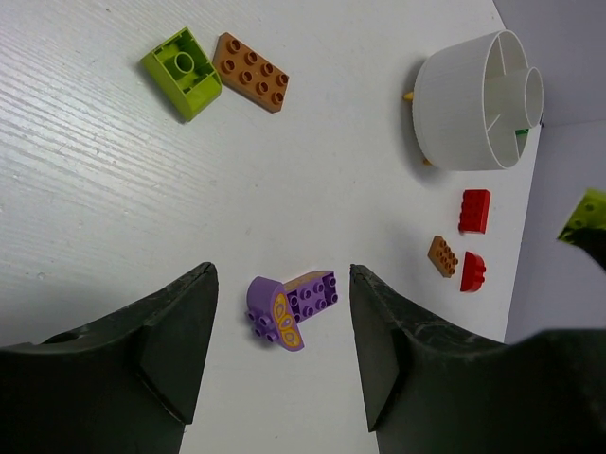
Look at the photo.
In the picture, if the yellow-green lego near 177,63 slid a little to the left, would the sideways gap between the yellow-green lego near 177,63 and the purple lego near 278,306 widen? yes
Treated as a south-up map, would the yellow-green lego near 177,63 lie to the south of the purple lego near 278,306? yes
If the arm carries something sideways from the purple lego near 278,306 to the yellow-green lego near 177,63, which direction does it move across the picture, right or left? left
